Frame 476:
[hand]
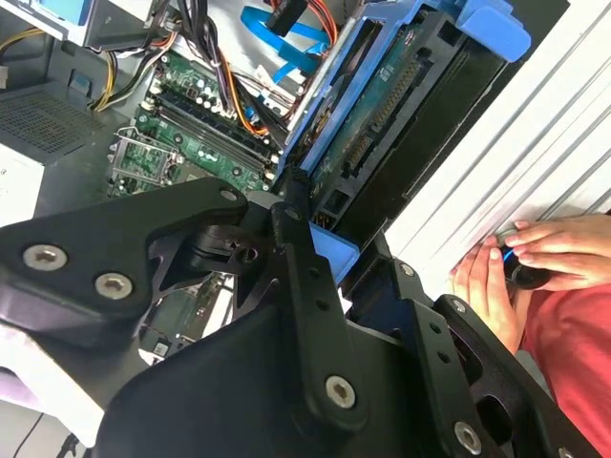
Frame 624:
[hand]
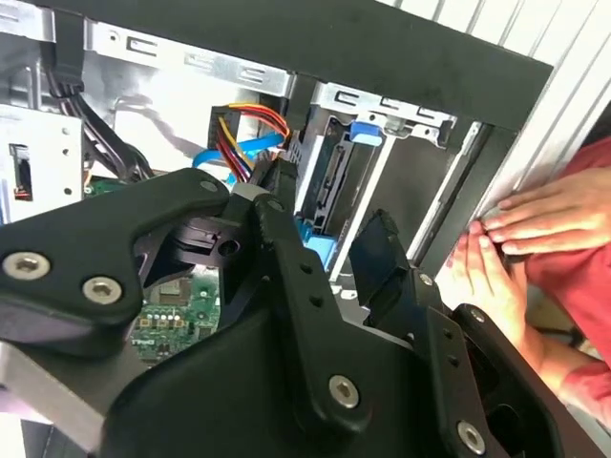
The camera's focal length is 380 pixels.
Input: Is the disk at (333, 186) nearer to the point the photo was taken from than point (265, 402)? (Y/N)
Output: N.
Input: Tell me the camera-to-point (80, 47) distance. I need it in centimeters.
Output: Roughly 14.6 cm.
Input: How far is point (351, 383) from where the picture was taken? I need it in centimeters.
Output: 6.6 cm, roughly.
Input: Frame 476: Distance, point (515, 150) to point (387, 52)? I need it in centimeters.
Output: Around 37.2 cm, point to point.
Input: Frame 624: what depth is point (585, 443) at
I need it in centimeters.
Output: About 8.1 cm from the camera.
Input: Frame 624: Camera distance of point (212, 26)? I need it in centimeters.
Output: Somewhere near 15.0 cm.
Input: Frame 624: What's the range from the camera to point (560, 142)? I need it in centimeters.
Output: 45.1 cm.
